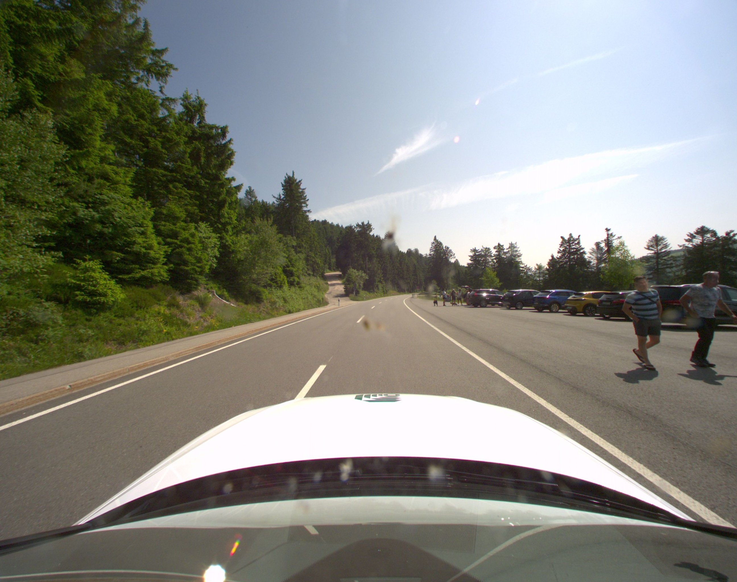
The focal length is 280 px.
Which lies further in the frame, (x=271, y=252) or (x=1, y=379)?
(x=271, y=252)

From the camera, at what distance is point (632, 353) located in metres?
5.74

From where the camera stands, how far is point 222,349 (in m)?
7.72

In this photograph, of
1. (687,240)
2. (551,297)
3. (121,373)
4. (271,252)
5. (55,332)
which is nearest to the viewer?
(121,373)

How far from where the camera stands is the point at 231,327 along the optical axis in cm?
1354

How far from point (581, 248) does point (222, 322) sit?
95150 mm

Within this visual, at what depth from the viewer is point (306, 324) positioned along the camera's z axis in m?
13.5

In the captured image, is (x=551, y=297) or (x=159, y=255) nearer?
(x=159, y=255)

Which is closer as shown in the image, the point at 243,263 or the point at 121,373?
the point at 121,373

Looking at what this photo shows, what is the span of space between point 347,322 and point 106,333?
28.3 feet

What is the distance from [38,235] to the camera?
6.46m

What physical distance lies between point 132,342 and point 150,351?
197 centimetres

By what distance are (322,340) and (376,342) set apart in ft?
5.68

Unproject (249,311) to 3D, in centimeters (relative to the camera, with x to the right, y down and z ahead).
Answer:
(-807, 143, 1792)

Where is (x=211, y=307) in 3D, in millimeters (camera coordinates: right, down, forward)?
(-8307, 905, 14139)

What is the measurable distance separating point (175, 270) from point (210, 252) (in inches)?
151

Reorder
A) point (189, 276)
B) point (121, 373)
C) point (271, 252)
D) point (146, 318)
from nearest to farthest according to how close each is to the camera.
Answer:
point (121, 373) → point (146, 318) → point (189, 276) → point (271, 252)

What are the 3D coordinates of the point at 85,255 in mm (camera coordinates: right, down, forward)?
(-11025, -1301, 10559)

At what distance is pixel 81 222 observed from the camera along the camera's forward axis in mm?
10113

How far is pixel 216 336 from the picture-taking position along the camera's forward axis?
985 cm

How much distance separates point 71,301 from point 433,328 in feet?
37.9

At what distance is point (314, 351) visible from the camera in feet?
23.1

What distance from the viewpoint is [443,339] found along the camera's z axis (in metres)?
8.51
